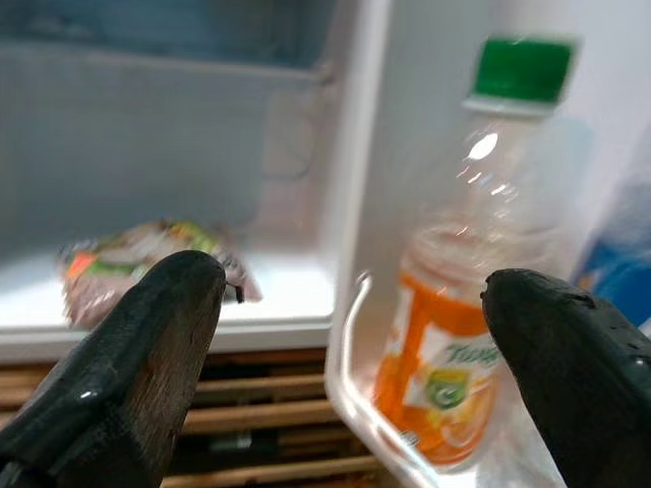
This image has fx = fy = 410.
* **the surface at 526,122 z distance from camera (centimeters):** 12.2
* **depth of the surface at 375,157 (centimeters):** 18.0
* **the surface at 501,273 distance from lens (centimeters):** 9.4
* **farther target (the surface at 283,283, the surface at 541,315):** surface at 283,283
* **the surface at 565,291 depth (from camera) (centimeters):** 7.8
